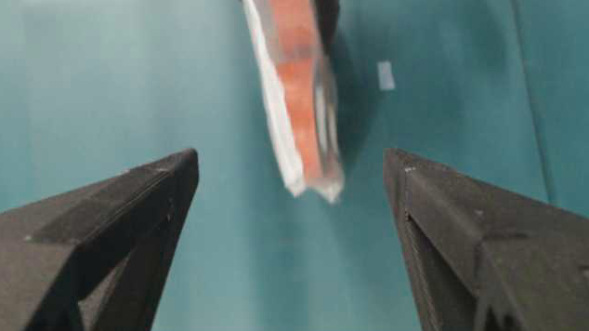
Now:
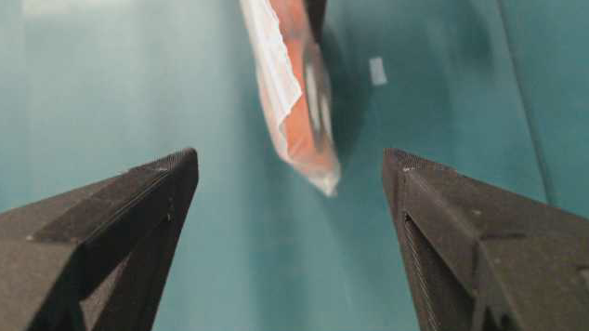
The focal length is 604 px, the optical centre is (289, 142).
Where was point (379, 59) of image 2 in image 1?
[388, 64]
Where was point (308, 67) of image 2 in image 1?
[318, 87]
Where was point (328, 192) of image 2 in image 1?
[332, 200]
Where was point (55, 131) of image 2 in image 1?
[56, 125]
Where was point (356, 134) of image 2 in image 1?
[362, 140]
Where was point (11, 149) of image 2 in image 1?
[11, 141]
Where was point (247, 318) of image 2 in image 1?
[248, 321]
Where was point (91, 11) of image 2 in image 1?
[92, 0]
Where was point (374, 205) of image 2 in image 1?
[378, 213]
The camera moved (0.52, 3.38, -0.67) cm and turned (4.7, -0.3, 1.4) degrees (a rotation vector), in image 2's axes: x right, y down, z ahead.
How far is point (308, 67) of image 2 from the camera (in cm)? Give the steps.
In image 1: (318, 87)
Lens distortion: small
Without the rotation = (318, 87) rotated by (-4.7, 0.3, -1.4) degrees = (320, 136)
Disparity in y = 136 - 67 = 69 px
Pixels from centre = 136 - 142 = -6 px
Depth = (focal length * move down - pixels from centre * move ahead) / disparity = (604 * 3.38 - (-6) * (-0.67)) / 69 = (2041.52 - 4.02) / 69 = 2037.5 / 69 = 29.5 cm
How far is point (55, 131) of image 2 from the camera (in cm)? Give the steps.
In image 1: (56, 125)
Lens distortion: small
Without the rotation = (56, 125) rotated by (-4.7, 0.3, -1.4) degrees = (60, 180)
Disparity in y = 180 - 131 = 49 px
Pixels from centre = 180 - 142 = 38 px
Depth = (focal length * move down - pixels from centre * move ahead) / disparity = (604 * 3.38 - 38 * (-0.67)) / 49 = (2041.52 - (-25.46)) / 49 = 2066.98 / 49 = 42.2 cm
